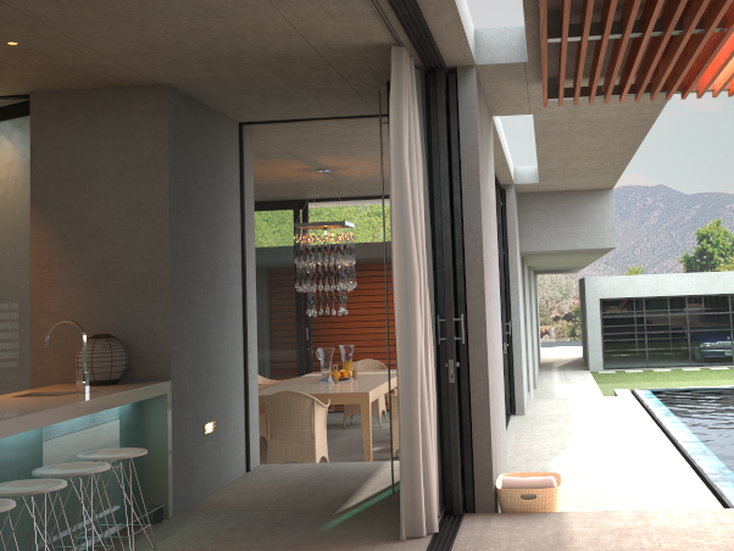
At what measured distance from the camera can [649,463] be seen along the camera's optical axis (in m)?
10.6

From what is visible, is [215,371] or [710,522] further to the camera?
[215,371]

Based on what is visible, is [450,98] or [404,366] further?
[450,98]

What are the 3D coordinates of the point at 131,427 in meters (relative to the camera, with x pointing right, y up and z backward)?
(-1.53, -0.98, -7.24)

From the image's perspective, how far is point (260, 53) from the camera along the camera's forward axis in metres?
6.68

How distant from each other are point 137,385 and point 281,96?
2439 millimetres

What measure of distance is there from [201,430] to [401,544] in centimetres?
234

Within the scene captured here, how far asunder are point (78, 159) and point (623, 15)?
399cm

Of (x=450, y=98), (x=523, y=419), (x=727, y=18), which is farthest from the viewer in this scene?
(x=523, y=419)

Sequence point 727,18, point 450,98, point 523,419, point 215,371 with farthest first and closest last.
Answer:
point 523,419 > point 215,371 > point 450,98 > point 727,18

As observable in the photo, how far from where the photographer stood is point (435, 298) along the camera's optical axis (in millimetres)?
7409

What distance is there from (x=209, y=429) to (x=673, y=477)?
169 inches

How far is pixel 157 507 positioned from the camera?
7.23 metres

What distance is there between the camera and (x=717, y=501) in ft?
28.3

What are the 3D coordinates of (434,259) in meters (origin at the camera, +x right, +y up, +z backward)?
(0.47, 0.11, -7.43)

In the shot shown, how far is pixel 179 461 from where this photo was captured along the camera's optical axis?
7643 mm

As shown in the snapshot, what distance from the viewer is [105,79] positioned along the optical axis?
7.38 m

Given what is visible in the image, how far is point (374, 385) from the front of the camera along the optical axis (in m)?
11.7

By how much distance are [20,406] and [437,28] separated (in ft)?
10.2

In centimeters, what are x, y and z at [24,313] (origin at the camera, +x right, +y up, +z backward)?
(-245, -27, -799)

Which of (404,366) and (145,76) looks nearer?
(404,366)

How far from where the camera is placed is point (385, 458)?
11.6m

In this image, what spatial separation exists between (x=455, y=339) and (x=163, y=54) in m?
2.59
